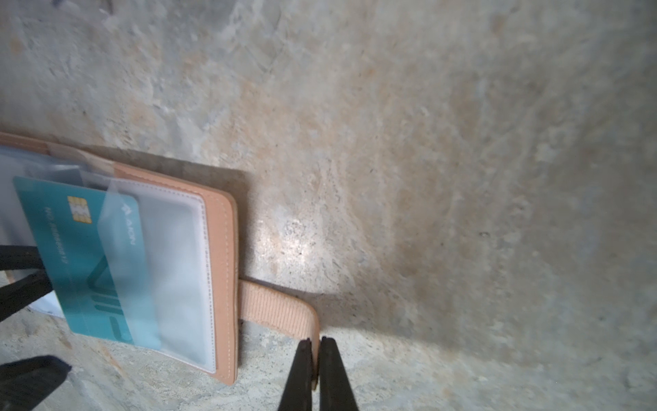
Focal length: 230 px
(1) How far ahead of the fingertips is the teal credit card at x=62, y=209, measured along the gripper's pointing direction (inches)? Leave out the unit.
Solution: 1.6
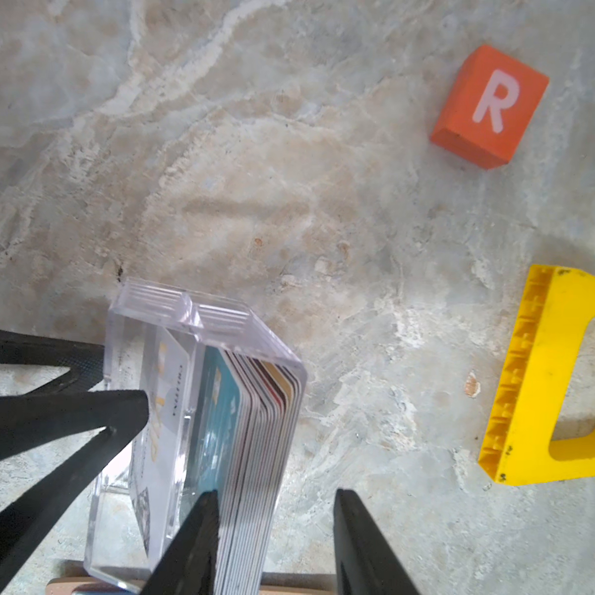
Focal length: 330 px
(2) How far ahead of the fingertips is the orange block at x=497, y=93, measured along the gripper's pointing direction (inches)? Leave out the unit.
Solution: 3.4
